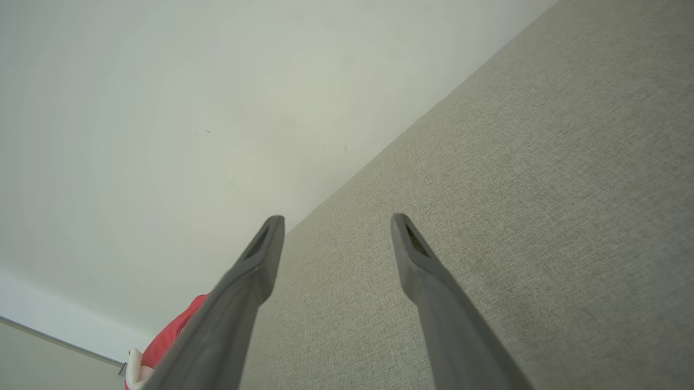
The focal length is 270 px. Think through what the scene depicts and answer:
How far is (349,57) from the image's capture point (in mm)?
508

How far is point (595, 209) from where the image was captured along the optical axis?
15.3cm

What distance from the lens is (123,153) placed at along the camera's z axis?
2.064 feet

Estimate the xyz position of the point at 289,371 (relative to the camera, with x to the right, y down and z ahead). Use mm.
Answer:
(-60, 159, 265)

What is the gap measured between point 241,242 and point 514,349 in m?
0.753

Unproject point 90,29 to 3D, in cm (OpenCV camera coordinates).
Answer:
(-50.5, -36.3, 48.3)

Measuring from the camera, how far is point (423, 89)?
0.537 metres

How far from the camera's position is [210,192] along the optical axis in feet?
2.245

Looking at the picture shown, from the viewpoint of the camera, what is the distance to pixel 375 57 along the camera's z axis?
1.662ft

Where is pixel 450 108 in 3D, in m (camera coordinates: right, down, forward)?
(0.138, -0.144, 0.355)

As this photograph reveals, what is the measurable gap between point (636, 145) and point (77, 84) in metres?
0.889

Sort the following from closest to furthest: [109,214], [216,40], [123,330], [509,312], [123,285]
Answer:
[509,312], [216,40], [109,214], [123,285], [123,330]

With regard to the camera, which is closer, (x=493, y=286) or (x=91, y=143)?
(x=493, y=286)

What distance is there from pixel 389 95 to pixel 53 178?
896 mm

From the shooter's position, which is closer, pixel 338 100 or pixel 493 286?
pixel 493 286

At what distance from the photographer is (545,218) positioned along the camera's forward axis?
171mm

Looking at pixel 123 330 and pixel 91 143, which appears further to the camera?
pixel 123 330

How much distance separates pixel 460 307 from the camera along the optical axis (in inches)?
2.70

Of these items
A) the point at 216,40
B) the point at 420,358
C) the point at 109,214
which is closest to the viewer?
the point at 420,358

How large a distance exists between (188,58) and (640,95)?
662 mm

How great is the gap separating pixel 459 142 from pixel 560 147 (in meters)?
0.104

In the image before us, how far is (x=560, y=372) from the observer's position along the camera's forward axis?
127 mm

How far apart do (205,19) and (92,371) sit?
4.062 ft
